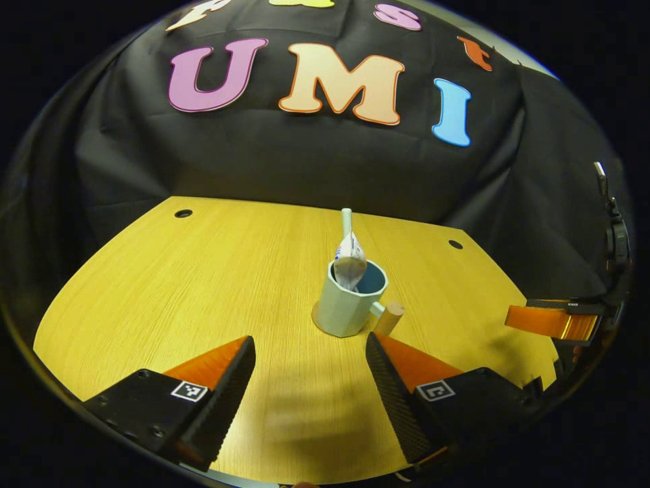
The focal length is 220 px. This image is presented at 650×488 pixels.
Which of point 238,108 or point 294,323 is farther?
point 238,108

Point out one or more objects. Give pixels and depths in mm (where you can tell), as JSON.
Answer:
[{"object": "cup", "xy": [348, 304], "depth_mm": 237}, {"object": "toothbrush", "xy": [346, 221]}, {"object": "coaster", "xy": [317, 320], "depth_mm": 293}, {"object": "toothpaste", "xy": [349, 266], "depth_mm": 221}]

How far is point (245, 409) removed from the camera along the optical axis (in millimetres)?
159

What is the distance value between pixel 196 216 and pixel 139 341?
0.431 metres

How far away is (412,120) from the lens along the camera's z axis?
51.5cm

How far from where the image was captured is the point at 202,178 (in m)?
0.585

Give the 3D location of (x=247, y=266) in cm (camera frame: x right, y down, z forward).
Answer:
(-14.5, 4.8, 38.6)

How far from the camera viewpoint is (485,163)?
0.578m

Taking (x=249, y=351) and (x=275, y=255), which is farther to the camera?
(x=275, y=255)

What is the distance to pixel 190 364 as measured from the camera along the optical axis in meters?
0.083

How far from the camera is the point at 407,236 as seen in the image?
0.605 m

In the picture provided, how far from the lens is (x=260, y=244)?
0.460 meters

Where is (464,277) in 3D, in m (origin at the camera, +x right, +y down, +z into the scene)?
(0.344, 0.089, 0.451)

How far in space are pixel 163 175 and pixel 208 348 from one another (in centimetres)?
66.6

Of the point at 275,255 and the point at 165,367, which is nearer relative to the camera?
the point at 165,367

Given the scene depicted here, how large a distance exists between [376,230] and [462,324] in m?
0.375

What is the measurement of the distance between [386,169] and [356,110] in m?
0.220

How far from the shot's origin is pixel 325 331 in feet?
0.915
